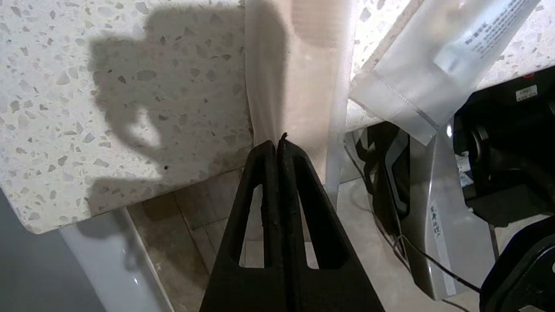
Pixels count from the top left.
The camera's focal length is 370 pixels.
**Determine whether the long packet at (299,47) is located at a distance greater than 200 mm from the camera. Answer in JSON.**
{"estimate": false}

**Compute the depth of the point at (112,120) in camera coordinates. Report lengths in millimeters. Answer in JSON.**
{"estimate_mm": 137}

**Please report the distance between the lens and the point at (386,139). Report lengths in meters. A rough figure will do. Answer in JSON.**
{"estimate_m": 0.81}

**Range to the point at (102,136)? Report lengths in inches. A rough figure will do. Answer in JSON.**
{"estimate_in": 5}

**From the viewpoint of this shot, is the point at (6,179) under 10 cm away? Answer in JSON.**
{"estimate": false}

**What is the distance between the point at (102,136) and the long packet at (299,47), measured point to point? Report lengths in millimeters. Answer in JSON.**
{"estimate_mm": 80}

